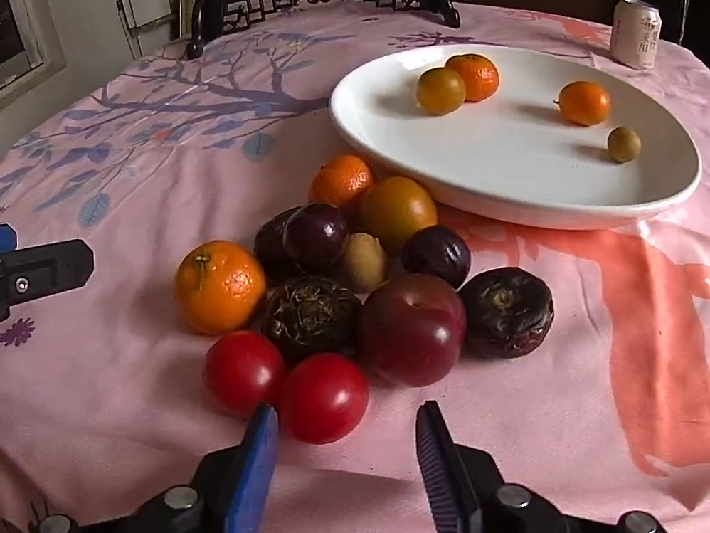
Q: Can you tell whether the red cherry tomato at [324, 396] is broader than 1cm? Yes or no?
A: yes
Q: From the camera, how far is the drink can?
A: 36.5cm from the camera.
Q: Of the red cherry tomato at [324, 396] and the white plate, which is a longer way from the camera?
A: It would be the white plate.
